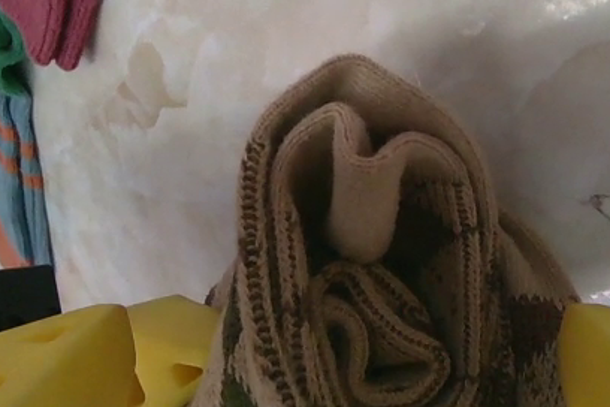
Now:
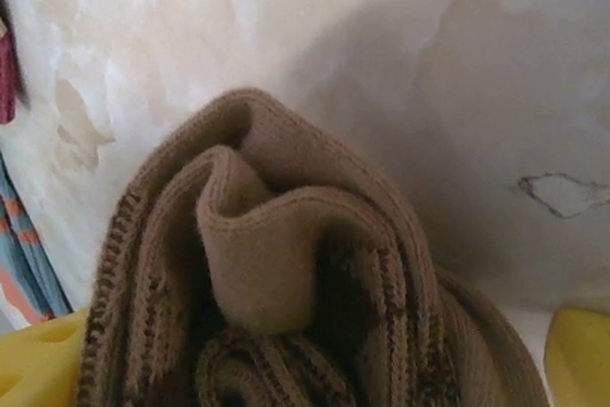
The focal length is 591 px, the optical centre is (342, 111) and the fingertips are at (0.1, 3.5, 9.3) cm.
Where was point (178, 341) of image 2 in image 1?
[306, 268]
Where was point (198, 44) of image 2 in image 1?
[318, 38]
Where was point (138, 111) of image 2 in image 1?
[226, 84]
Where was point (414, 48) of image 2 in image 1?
[531, 81]
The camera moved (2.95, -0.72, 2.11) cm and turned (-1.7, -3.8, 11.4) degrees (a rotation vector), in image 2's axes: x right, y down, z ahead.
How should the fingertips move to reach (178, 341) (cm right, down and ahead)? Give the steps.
Match in image 1: (306, 268)
Lens distortion: small
With the camera's turn undone = (306, 268) rotated by (1.7, 3.8, -11.4) degrees = (375, 250)
Parallax in x = 375 - 178 = 197 px
Pixels from centre = 375 - 342 = 33 px
Depth = (focal length · move right - pixels from centre · move ahead) / parallax = (591 · 2.95 - 33 · 2.11) / 197 = (1743.45 - 69.63) / 197 = 1673.82 / 197 = 8.5 cm
Right of the camera = (x - centre x) · depth / focal length = (178 - 342) · 8.5 / 591 = -2.4 cm
Down from the camera = (y - centre y) · depth / focal length = (341 - 111) · 8.5 / 591 = 3.3 cm
From the fingertips = (right, down, depth) - fingertips = (-2.4, 3.3, 8.5) - (0.1, 3.5, 9.3) = (-2.5, -0.2, -0.8) cm
Between the fingers? maybe
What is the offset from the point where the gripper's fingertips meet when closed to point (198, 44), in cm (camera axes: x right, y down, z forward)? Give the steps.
Match in image 1: (318, 38)
Lens distortion: small
With the camera's turn undone = (318, 38) rotated by (1.7, 3.8, -11.4) degrees = (341, 23)
Parallax in x = 341 - 198 = 143 px
Pixels from centre = 341 - 342 = -1 px
Depth = (focal length · move right - pixels from centre · move ahead) / parallax = (591 · 2.95 - (-1) · 2.11) / 143 = (1743.45 - (-2.11)) / 143 = 1745.56 / 143 = 12.2 cm
Right of the camera = (x - centre x) · depth / focal length = (198 - 342) · 12.2 / 591 = -3.0 cm
Down from the camera = (y - centre y) · depth / focal length = (44 - 111) · 12.2 / 591 = -1.4 cm
From the fingertips = (right, down, depth) - fingertips = (-3.0, -1.4, 12.2) - (0.1, 3.5, 9.3) = (-3.1, -4.9, 2.9) cm
Between the fingers? no
